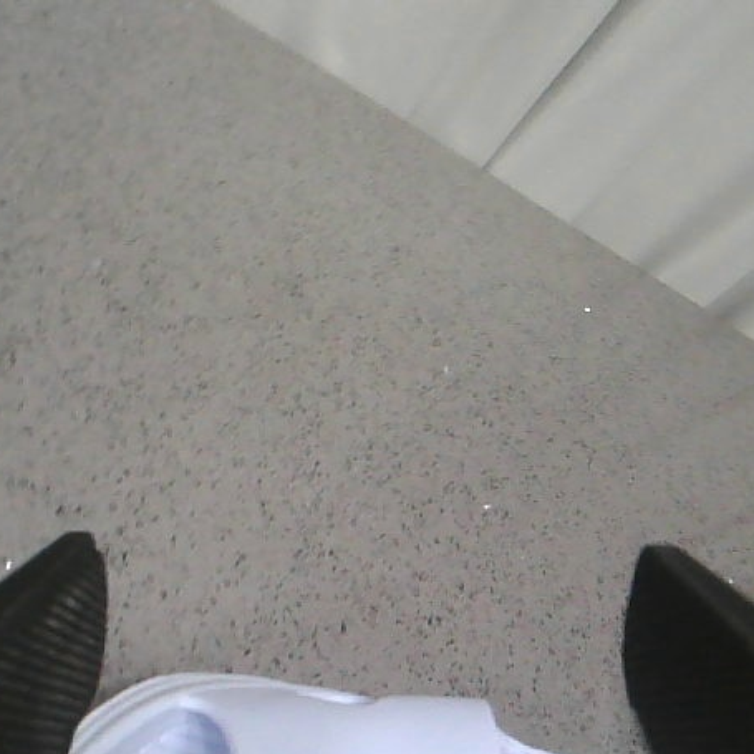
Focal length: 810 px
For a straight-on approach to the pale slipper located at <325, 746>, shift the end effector 0 in left and 4 in down.
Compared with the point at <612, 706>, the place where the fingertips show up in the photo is higher.
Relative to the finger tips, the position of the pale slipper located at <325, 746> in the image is lower.
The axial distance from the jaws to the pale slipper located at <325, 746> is 3 in.
